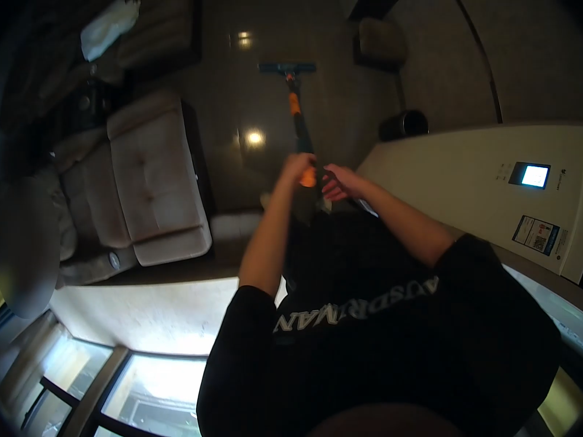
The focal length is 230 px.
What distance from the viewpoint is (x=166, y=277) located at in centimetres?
108.8

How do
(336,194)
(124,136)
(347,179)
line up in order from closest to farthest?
(347,179) < (336,194) < (124,136)

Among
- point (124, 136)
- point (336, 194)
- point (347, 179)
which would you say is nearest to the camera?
point (347, 179)

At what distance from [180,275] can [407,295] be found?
1.189 m

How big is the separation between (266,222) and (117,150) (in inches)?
42.00

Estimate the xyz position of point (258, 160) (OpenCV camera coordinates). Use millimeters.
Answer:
(-230, -407, 1540)

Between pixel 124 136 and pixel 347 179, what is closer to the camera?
pixel 347 179

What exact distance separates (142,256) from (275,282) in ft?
3.258

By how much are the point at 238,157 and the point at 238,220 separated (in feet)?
1.550

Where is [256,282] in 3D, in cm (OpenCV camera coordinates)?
(-6.5, 11.8, 40.1)

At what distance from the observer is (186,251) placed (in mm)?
1052

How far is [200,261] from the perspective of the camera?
3.797ft

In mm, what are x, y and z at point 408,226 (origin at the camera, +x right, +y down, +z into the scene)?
(215, 15, 376)

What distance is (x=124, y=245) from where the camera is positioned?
100.5cm

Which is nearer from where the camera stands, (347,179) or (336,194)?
(347,179)

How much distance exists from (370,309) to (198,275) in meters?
1.144

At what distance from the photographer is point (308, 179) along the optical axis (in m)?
0.526

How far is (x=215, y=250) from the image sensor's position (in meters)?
1.196

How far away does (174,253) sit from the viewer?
1.048 m

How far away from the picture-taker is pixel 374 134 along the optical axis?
1.380m

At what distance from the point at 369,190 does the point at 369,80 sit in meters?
1.239

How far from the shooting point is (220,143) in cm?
136.3
